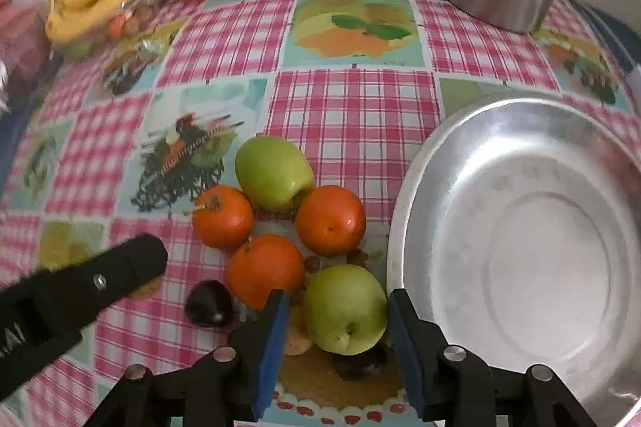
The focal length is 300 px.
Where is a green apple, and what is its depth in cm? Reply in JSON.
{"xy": [345, 308], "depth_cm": 11.2}
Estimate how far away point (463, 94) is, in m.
0.200
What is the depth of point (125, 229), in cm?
18.7
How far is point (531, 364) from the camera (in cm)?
14.1
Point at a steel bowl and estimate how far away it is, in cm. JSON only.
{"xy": [539, 237], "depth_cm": 16.5}
